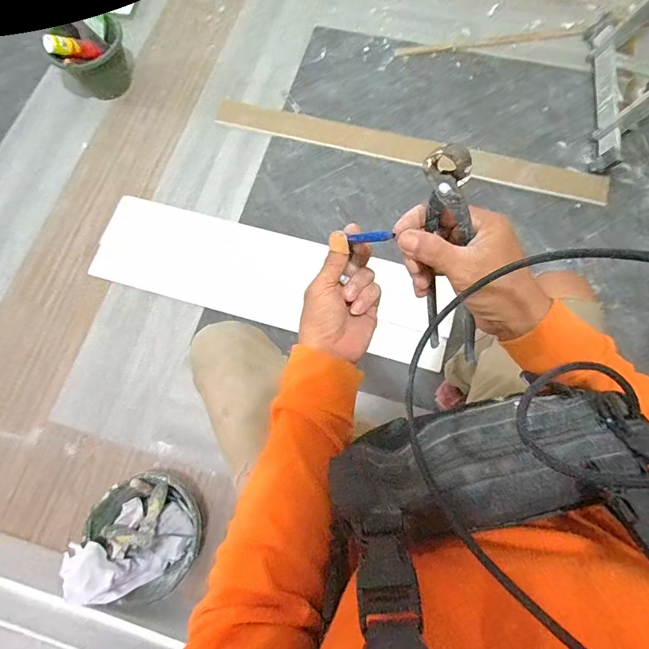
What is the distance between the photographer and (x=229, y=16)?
143.5cm

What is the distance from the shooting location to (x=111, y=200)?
49.63 inches

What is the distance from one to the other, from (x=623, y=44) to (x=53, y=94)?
1.864 m

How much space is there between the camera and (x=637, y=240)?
1137mm

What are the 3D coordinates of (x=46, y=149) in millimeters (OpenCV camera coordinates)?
(-932, -587, 1304)

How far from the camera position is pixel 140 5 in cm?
143.6

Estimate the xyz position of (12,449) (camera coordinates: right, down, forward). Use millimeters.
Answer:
(-830, 333, 1033)

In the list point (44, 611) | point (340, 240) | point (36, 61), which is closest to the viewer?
point (340, 240)

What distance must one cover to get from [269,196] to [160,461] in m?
0.833

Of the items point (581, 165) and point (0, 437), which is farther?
point (581, 165)

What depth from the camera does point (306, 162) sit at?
1.265m

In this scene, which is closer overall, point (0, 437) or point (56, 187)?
point (0, 437)

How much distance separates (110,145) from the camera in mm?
1316

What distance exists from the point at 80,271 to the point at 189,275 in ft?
1.102

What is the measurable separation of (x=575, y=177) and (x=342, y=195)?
2.322ft

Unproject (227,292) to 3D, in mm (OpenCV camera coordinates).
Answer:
(-283, -92, 1137)

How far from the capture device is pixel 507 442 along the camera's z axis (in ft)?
0.924

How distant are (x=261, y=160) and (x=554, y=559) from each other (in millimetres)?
1277

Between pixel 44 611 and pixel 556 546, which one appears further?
pixel 44 611

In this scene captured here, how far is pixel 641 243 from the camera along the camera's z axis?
1.141m

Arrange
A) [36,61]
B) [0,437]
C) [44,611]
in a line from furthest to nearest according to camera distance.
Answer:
1. [36,61]
2. [0,437]
3. [44,611]

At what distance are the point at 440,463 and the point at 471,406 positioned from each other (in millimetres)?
60

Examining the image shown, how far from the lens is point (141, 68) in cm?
136.7
